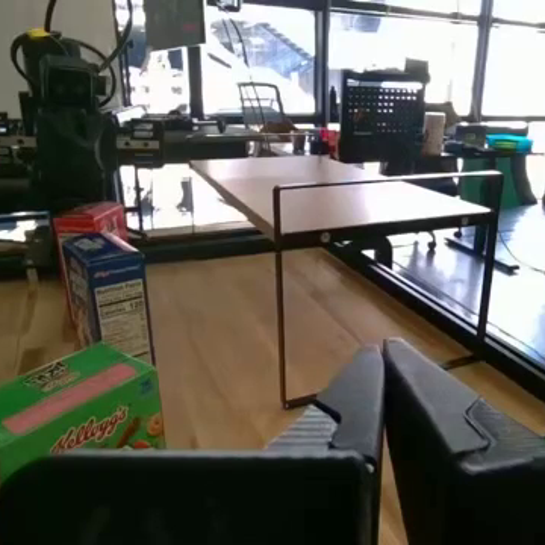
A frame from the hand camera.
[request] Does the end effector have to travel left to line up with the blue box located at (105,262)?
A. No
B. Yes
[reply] B
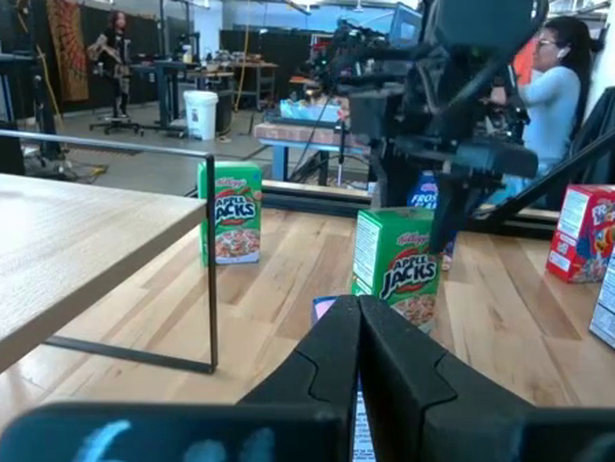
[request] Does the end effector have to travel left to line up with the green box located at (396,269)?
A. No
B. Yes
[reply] A
